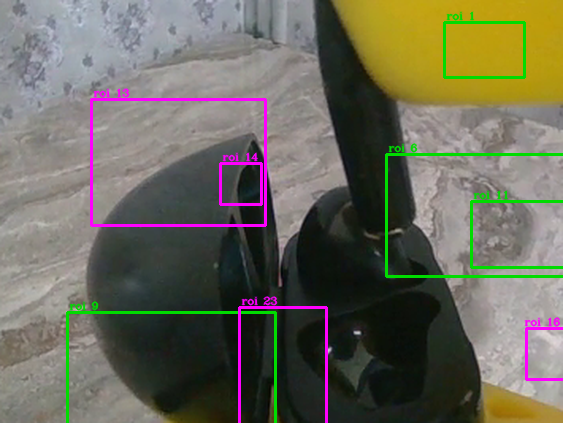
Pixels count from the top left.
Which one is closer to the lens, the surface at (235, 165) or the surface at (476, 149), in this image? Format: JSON {"estimate": "surface at (235, 165)"}
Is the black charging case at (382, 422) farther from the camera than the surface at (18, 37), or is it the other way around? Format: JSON {"estimate": "surface at (18, 37)"}
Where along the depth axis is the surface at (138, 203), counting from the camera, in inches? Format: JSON {"estimate_in": 2.7}
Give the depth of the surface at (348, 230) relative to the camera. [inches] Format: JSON {"estimate_in": 3.0}
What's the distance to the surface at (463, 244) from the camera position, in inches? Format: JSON {"estimate_in": 16.7}
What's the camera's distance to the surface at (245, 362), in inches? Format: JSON {"estimate_in": 2.4}
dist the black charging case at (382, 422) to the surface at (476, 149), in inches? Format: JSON {"estimate_in": 20.1}
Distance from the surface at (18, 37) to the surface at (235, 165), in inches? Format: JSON {"estimate_in": 21.7}
